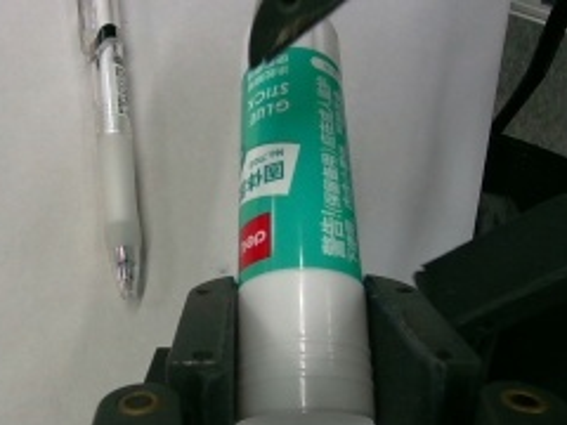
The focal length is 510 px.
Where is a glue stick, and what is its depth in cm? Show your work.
Position in the image: (296, 192)
Opposite edges: (238, 227), (354, 225)
Apparent size = √((354 − 238)² + (227 − 225)²) = 116 px
Physical size ≈ 2.0 cm
Depth = focal length × physical size ÷ apparent size = 510 × 2.0 ÷ 116 = 8.8 cm
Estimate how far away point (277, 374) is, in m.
0.076
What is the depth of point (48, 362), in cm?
15.6
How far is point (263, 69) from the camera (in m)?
0.105
